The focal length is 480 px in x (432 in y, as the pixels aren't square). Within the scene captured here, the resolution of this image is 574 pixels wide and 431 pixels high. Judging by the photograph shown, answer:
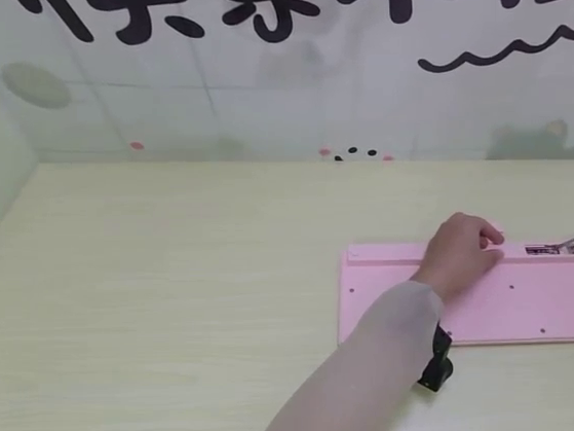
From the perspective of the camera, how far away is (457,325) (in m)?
0.440

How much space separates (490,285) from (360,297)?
0.438 ft

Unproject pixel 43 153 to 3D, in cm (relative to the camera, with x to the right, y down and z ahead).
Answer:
(-28.9, -8.6, 67.1)

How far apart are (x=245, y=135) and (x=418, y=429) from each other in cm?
40.3

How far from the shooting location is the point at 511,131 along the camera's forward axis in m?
0.547

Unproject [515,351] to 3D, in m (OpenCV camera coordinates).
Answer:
(0.217, 0.147, 0.431)

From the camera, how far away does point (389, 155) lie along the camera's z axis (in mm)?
613

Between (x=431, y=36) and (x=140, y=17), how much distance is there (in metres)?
0.272

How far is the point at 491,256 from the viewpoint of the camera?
1.488 ft

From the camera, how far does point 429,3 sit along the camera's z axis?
0.413 m

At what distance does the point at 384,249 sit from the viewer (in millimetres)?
501

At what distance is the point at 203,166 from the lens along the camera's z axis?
661 millimetres

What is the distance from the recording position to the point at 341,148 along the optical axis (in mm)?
611

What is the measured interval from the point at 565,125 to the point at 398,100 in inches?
8.57

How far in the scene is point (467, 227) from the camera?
43.1 centimetres

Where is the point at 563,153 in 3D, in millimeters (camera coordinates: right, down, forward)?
(358, -88, 560)

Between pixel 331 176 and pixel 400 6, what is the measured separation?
0.256 metres
